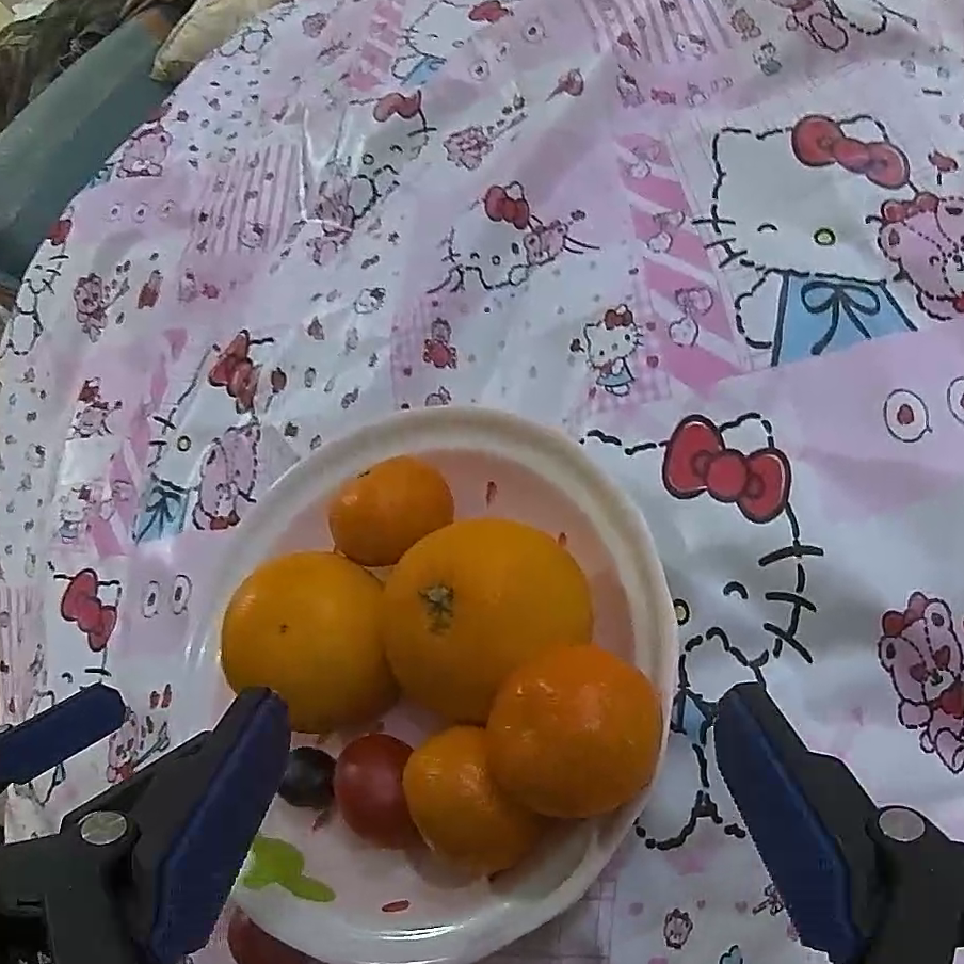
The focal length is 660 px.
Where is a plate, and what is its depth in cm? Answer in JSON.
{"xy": [358, 905], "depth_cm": 18.5}
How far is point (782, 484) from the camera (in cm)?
18.1
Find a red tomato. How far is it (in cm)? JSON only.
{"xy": [370, 767], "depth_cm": 19.4}
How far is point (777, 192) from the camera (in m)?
0.226
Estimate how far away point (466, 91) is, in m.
0.345
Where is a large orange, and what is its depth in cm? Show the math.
Pixel: (488, 593)
Edges: (396, 674), (560, 545)
Apparent size = √((560 - 396)² + (674 - 545)²) = 209 px
Actual size ≈ 6.0 cm
Distance = focal length · actual size / apparent size = 660 · 6.0 / 209 = 18.9 cm
